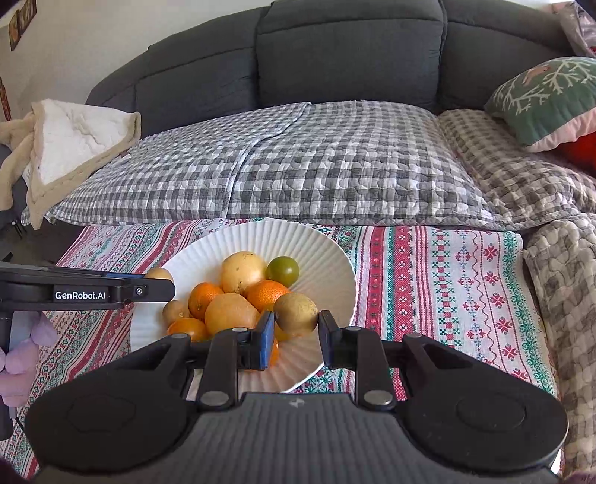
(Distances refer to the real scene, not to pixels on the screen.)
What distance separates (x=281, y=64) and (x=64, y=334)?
866 millimetres

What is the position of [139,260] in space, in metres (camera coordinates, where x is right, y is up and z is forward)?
(-0.228, -0.012, 0.361)

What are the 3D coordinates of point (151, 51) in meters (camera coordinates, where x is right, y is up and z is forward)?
(-0.642, 0.892, 0.860)

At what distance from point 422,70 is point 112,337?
0.861m

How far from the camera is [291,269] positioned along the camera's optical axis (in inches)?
9.87

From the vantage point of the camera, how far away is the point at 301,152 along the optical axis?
0.404m

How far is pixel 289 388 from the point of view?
6.29 inches

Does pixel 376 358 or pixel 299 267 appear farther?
pixel 299 267

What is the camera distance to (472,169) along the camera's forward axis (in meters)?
0.374

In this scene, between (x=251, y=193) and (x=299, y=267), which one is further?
(x=251, y=193)

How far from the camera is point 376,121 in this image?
1.704ft

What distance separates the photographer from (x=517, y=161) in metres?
0.295

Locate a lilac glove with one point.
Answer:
(21, 356)

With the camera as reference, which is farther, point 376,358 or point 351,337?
point 351,337

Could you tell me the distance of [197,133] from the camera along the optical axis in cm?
69.0

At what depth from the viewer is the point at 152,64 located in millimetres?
858

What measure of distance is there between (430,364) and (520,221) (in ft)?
0.921

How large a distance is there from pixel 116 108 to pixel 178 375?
4.526ft
